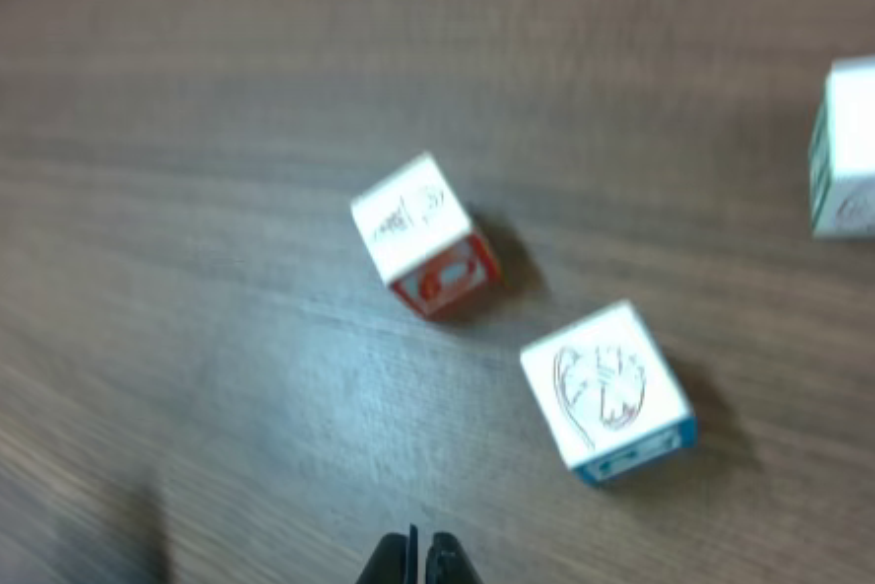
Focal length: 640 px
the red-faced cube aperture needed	2.8 centimeters
